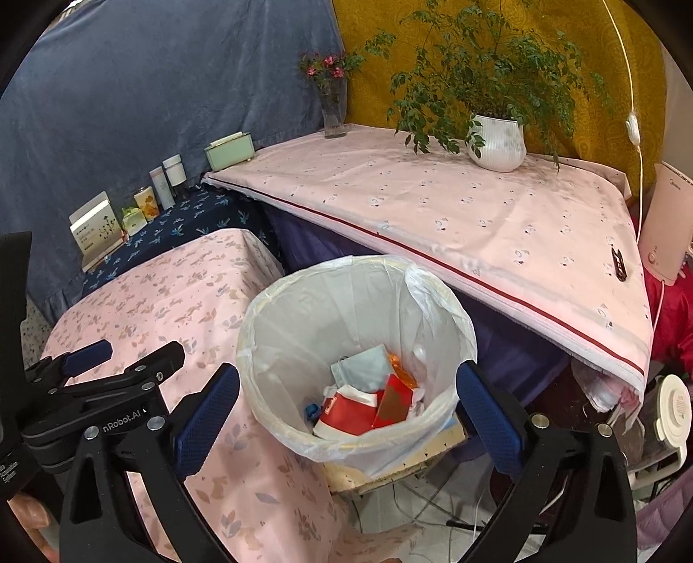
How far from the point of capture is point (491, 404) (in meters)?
0.08

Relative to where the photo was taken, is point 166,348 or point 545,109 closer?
point 166,348

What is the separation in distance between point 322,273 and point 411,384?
8.64 inches

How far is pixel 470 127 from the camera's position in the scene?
49.9 centimetres

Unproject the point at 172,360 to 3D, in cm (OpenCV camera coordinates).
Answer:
(-10.9, 4.3, 13.7)

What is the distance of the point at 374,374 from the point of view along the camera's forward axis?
40.6 cm

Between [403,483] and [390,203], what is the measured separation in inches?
33.57

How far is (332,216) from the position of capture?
0.45m

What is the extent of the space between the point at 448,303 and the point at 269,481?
251mm

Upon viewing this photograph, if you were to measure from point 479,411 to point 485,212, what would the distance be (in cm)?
39.4

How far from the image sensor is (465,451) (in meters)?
0.68

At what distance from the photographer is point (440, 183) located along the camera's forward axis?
49.5 cm

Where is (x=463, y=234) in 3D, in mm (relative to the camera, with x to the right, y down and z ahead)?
(158, -78, 340)

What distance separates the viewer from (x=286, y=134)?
111.2 cm

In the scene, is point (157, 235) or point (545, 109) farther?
point (157, 235)

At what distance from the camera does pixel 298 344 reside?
0.38 m

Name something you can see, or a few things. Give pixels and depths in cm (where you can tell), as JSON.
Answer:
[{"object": "pale blue paper", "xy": [361, 366], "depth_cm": 42.1}, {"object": "potted plant", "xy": [497, 143], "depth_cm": 48.0}, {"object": "flower vase", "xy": [334, 108], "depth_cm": 98.3}, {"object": "white liner", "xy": [302, 328], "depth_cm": 38.7}, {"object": "black clip", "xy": [618, 262]}, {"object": "white appliance", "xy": [667, 221]}]

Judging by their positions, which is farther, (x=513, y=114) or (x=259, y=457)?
(x=513, y=114)
